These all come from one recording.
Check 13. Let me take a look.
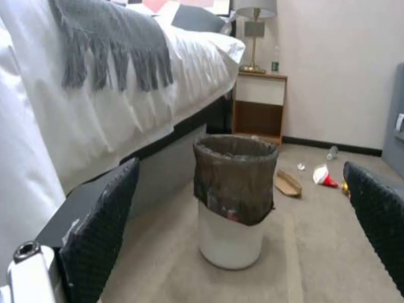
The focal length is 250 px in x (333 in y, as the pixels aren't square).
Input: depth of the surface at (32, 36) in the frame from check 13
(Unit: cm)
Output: 40.7
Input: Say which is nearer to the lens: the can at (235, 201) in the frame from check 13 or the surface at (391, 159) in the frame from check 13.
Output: can at (235, 201) in the frame from check 13
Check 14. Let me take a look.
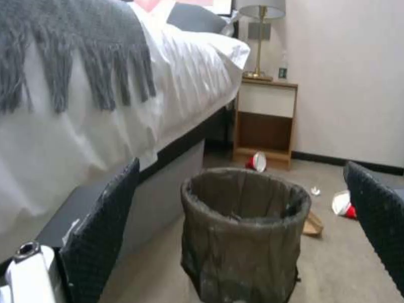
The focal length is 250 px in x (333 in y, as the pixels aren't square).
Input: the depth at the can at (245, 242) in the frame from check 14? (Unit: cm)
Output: 36.8
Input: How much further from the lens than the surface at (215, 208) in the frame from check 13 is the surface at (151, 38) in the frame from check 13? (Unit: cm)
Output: 12.6
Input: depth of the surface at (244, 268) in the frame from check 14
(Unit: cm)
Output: 37.5
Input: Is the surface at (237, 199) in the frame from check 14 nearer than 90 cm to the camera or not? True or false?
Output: true
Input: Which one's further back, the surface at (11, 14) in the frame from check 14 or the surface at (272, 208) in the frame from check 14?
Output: surface at (272, 208) in the frame from check 14
